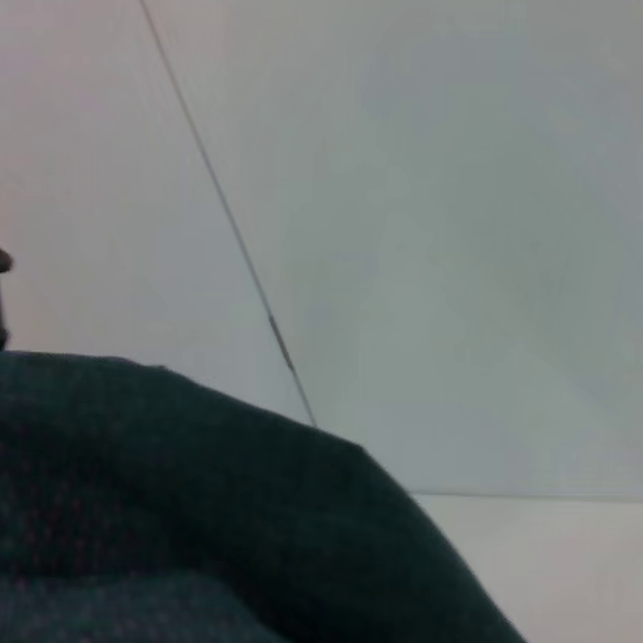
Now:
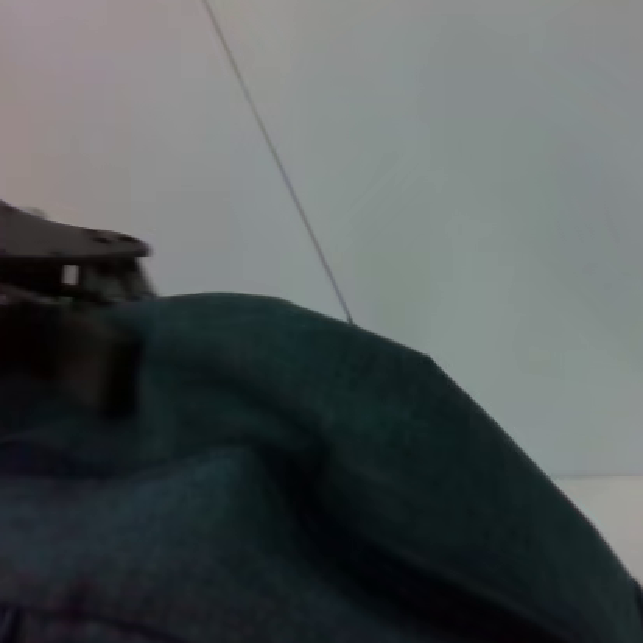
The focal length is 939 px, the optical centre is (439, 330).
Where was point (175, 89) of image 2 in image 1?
[99, 73]
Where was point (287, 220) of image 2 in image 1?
[215, 218]
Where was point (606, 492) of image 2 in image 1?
[537, 517]
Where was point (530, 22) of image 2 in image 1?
[472, 26]
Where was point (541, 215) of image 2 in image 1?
[478, 229]
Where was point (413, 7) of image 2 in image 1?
[350, 1]
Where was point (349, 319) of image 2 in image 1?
[278, 325]
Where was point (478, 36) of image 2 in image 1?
[418, 37]
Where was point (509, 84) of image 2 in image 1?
[449, 90]
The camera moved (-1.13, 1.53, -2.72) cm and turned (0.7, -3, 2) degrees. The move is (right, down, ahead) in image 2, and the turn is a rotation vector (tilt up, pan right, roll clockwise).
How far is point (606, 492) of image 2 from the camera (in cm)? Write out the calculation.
In image 1: (537, 517)
Lens distortion: small
Without the rotation = (537, 517) rotated by (-0.7, 3, -2) degrees = (594, 526)
Shift in y = 526 - 492 = 34 px
Pixels from centre = 526 - 330 = 196 px
Depth = (focal length * move down - pixels from centre * move ahead) / shift = (939 * 1.53 - 196 * (-2.72)) / 34 = (1436.67 - (-533.12)) / 34 = 1969.79 / 34 = 57.9 cm
